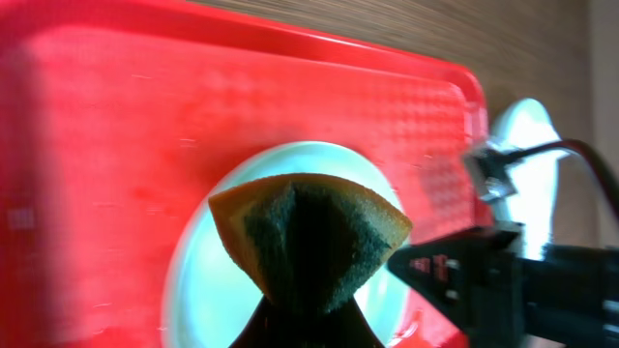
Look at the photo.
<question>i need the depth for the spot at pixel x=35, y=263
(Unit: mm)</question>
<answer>About 138 mm.</answer>
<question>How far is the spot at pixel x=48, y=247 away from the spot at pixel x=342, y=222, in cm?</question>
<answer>About 14.3 cm.</answer>
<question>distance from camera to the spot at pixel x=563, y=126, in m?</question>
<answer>About 0.545 m.</answer>
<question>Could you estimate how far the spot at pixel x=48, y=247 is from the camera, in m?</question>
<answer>About 0.141 m.</answer>
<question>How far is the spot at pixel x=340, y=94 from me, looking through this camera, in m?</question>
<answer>About 0.243 m.</answer>
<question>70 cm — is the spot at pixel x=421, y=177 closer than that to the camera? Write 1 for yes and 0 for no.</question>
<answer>1</answer>
